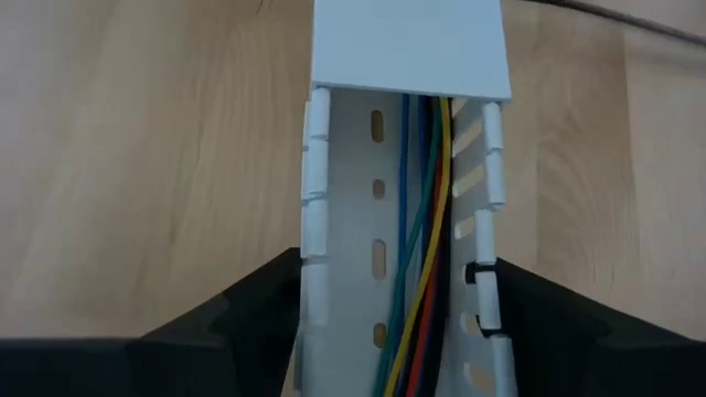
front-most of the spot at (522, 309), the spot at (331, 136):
The spot at (522, 309).
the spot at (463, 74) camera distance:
9.3 cm.
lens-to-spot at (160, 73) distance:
13.9 cm.
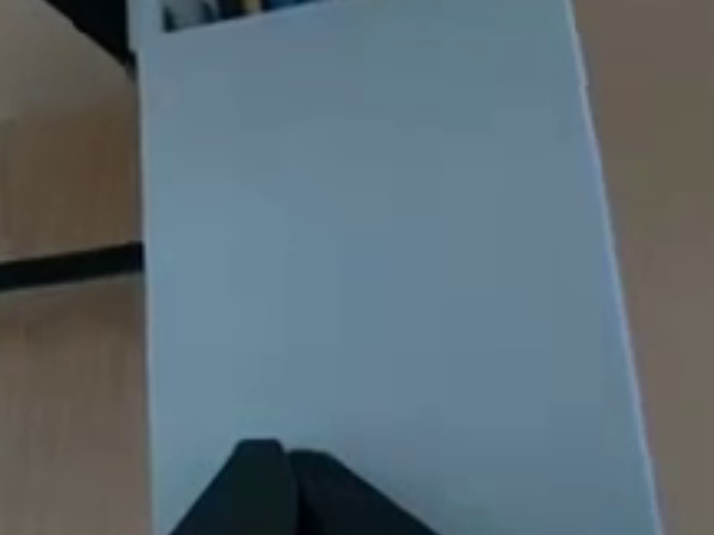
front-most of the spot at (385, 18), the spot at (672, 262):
The spot at (385, 18).
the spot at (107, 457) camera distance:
16.2 cm.
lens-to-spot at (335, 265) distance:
11.0 cm.
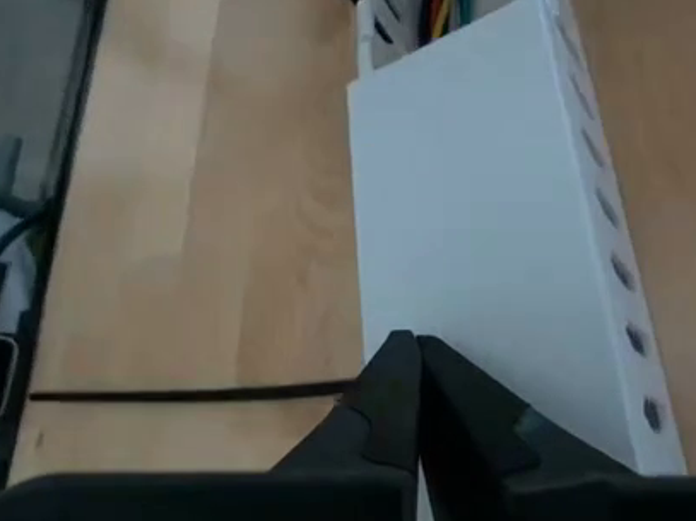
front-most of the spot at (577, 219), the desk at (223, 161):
The spot at (577, 219).
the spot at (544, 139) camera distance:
10.4 cm.
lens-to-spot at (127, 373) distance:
23.4 cm.
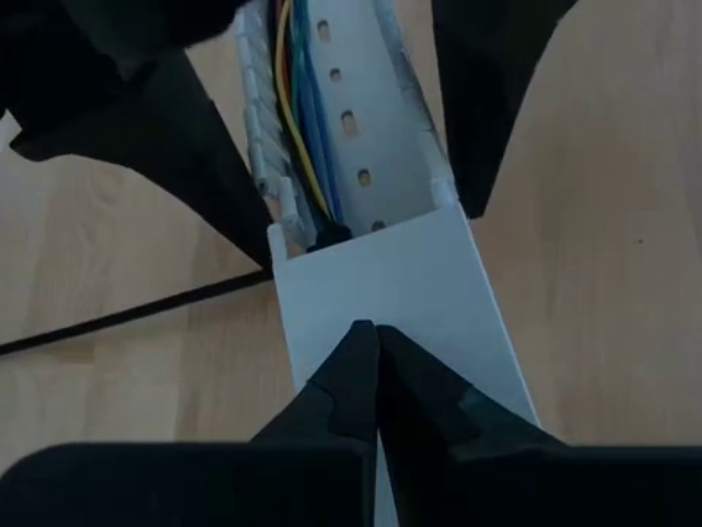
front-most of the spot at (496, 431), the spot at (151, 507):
The spot at (151, 507).
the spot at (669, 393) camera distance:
13.1 cm.
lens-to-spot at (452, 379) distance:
7.8 cm.
